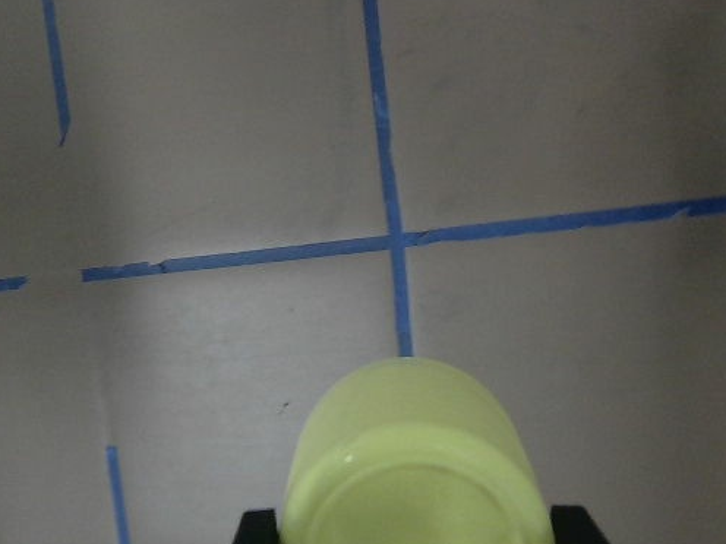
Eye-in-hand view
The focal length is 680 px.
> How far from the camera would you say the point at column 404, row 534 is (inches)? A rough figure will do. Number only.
5
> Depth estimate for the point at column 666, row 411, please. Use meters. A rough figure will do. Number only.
0.43
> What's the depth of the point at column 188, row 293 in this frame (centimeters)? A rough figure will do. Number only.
51
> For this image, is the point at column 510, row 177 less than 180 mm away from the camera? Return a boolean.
false
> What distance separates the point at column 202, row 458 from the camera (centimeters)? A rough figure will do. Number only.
52
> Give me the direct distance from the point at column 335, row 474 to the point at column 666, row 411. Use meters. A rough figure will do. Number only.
0.36
